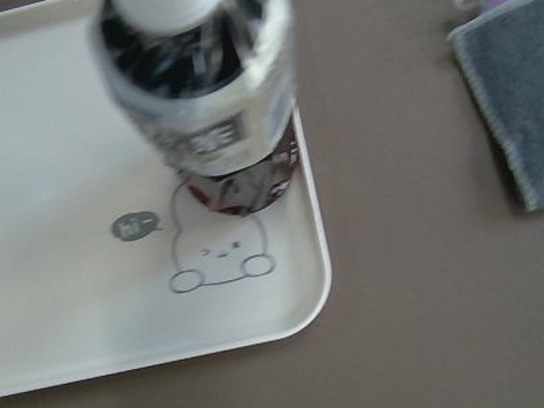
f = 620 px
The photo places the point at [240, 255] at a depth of 34.8 centimeters.
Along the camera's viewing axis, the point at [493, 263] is 34.1 centimeters out.
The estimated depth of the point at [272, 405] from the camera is 33.4 centimeters.
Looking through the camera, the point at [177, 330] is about 34.2 centimeters away.
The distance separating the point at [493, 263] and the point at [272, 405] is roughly 14.2 centimeters.
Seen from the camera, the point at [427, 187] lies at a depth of 35.0 centimeters.
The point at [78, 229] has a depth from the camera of 35.6 centimeters.
